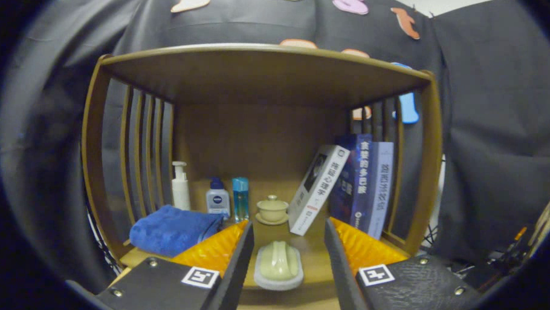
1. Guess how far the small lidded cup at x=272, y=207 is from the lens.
47.1 centimetres.
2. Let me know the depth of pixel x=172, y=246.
27.3 centimetres.
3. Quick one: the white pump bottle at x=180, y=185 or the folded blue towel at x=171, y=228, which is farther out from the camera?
The white pump bottle.
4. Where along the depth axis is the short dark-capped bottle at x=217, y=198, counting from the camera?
49.1 centimetres.
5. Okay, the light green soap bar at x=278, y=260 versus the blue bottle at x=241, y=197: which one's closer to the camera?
The light green soap bar.
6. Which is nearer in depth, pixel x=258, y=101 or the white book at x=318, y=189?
The white book at x=318, y=189.
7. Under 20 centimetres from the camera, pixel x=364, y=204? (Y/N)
N.
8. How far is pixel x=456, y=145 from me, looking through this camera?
72.3 centimetres.
